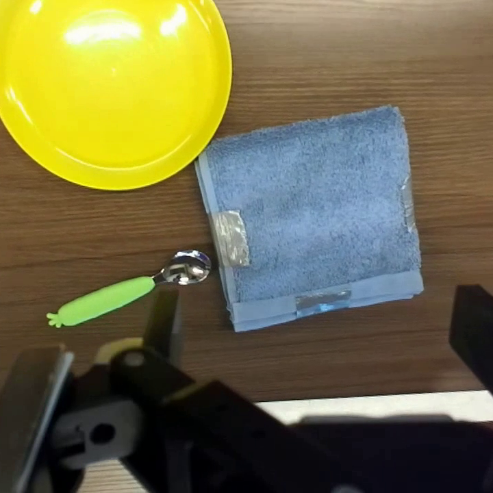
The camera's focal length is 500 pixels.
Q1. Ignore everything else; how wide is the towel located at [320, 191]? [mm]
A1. I'd put it at 176 mm.

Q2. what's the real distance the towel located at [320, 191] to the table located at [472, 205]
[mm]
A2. 147 mm or so.

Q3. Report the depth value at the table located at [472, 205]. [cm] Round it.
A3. The table located at [472, 205] sits about 46 cm away.

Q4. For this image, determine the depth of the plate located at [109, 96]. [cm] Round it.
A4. Depth: 41 cm.

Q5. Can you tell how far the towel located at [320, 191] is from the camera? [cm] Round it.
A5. It's 43 cm away.

